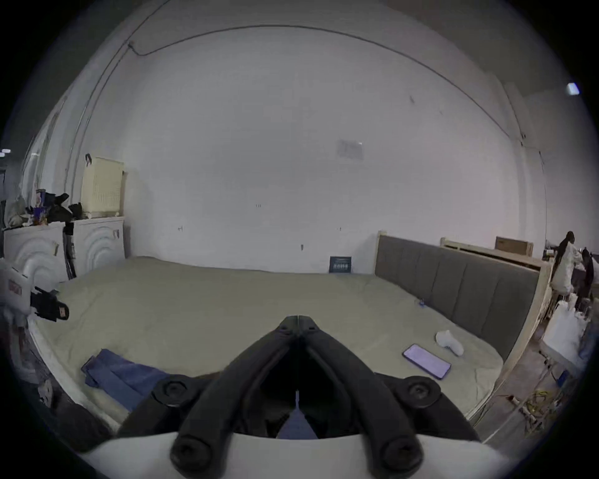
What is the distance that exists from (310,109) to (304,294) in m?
1.370

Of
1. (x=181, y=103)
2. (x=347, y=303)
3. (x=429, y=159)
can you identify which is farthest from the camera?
(x=429, y=159)

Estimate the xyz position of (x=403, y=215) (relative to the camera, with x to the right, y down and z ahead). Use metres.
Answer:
(0.904, -0.208, 1.365)

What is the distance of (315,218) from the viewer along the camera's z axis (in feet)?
4.256

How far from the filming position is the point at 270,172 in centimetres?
122.8

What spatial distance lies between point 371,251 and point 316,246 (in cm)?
46.1

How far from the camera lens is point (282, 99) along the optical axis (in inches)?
45.34

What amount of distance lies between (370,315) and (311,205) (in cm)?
86.8

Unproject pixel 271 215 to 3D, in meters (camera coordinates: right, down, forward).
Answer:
(-0.202, -0.176, 1.265)

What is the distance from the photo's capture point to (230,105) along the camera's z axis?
1.119m

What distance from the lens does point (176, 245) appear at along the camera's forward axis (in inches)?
47.63

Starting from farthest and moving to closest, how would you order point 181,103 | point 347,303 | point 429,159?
point 429,159 > point 181,103 > point 347,303

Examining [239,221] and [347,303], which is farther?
[239,221]

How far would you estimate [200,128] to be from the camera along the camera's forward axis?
1.119 metres

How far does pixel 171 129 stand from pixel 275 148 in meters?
0.995

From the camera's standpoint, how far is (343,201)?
4.272 ft

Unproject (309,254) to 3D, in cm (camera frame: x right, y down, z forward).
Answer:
(7.8, 10.8, 132.3)

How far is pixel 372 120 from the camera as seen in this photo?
123.0 cm

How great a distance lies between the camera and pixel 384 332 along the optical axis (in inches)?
21.16

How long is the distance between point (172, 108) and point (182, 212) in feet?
3.367

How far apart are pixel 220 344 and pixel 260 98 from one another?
5.364 ft

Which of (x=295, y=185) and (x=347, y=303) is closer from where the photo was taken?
(x=347, y=303)

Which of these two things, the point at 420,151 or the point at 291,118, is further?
the point at 420,151
